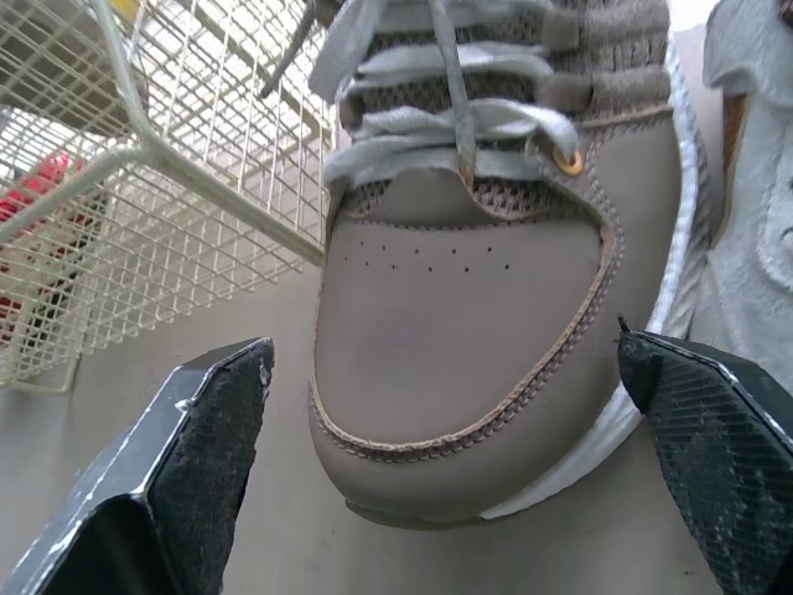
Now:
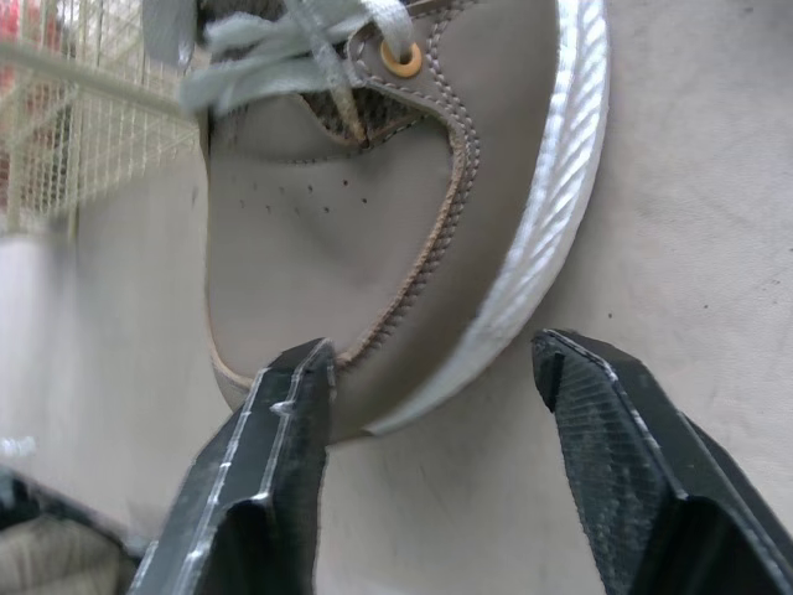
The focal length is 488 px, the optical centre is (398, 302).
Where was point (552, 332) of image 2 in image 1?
on the gripper
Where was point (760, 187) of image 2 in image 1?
out of view
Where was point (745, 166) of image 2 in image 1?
out of view
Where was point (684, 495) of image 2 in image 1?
on the gripper
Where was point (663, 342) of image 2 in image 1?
out of view
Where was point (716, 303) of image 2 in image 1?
out of view
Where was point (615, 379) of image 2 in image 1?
on the gripper
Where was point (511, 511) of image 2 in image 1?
out of view
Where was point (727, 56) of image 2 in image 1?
out of view
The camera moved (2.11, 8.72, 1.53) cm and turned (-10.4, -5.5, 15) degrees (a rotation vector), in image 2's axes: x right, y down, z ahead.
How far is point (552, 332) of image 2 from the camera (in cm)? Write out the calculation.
Match in image 1: it moves with the camera, so can't triangulate
Depth ≈ 10.9 cm
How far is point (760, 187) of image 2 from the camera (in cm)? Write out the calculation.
Match in image 1: out of view, so can't triangulate
Depth ≈ 10.5 cm
